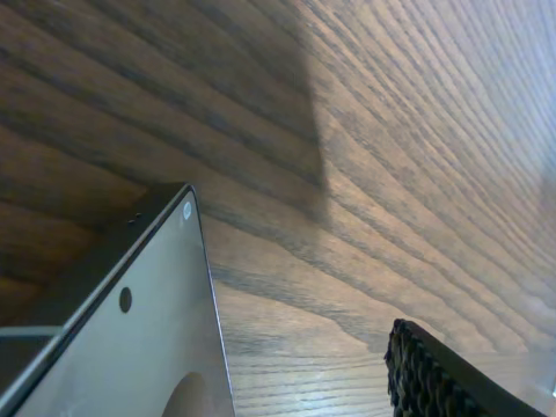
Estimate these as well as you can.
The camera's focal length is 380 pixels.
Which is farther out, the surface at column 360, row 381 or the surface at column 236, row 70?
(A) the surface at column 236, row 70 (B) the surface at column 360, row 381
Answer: (B)
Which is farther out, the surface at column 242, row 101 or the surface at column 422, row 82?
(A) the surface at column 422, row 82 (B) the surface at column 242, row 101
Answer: (A)
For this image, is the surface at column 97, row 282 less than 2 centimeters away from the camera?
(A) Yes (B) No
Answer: (B)
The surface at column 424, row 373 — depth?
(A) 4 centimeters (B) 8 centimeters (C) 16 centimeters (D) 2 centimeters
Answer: (B)
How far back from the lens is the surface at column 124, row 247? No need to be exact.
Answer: 6 centimeters
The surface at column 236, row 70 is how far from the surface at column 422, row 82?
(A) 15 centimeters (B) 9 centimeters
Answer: (B)
